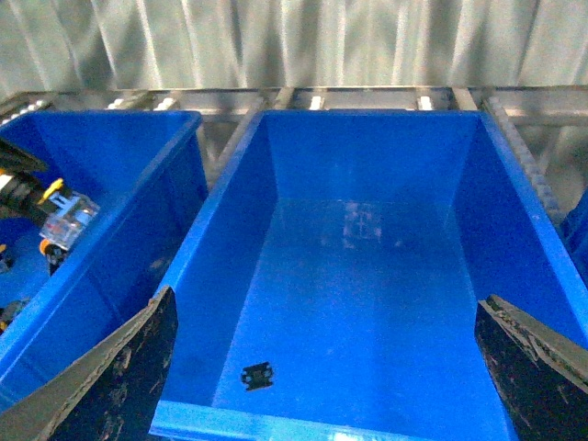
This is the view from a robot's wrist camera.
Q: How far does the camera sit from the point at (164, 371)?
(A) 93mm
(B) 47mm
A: A
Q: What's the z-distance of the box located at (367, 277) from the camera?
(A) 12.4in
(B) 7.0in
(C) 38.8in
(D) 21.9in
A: D
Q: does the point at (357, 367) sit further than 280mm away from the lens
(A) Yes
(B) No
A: A
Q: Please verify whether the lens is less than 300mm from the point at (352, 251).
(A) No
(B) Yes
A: A
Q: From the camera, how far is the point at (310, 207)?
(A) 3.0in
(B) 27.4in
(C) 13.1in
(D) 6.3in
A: B
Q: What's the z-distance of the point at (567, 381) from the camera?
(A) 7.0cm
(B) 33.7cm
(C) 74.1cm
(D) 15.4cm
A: A
